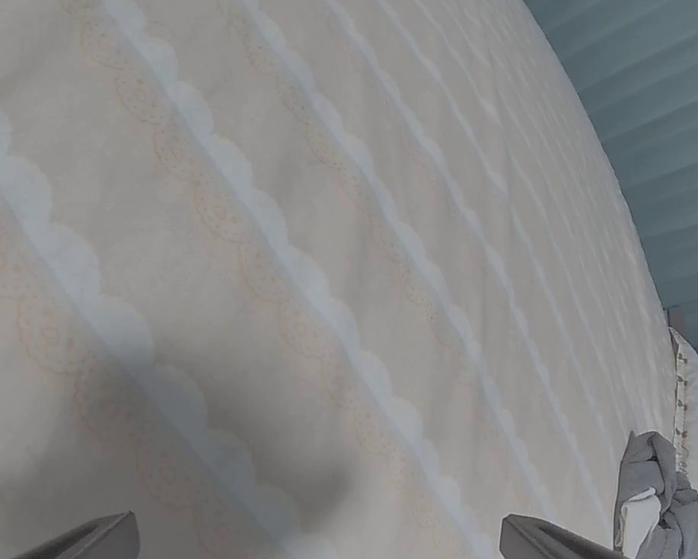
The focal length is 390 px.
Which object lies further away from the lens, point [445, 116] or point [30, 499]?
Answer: Point [445, 116]
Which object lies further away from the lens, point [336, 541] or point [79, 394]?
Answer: Point [336, 541]
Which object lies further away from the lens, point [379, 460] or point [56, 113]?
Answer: Point [379, 460]
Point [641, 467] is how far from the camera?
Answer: ~0.428 m
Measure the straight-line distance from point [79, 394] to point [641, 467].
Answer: ~0.616 m
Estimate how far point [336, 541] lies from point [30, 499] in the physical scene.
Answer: ~0.116 m
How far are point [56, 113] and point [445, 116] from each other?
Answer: ~0.268 m
